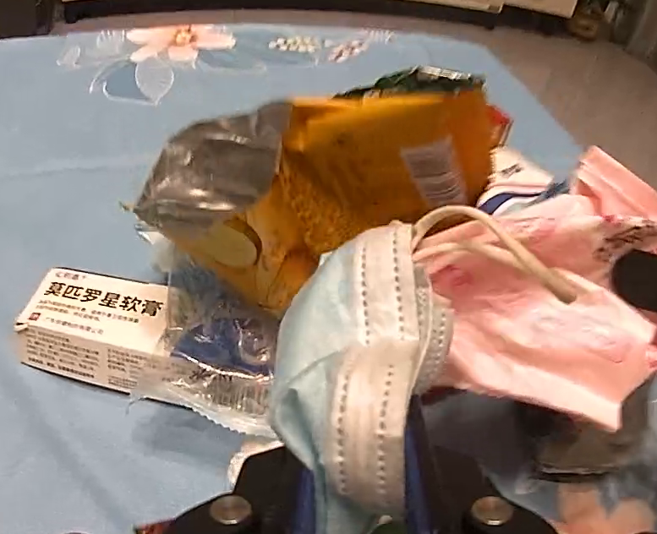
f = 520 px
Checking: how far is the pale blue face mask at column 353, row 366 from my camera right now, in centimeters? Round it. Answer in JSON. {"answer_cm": 10}
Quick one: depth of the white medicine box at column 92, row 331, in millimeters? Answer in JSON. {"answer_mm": 206}
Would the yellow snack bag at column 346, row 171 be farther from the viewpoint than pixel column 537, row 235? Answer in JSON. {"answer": true}
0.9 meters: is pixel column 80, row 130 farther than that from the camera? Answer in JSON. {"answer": false}
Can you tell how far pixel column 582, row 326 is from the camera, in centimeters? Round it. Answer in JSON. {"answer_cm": 14}
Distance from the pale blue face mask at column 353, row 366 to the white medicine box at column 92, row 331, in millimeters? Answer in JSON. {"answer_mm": 148}
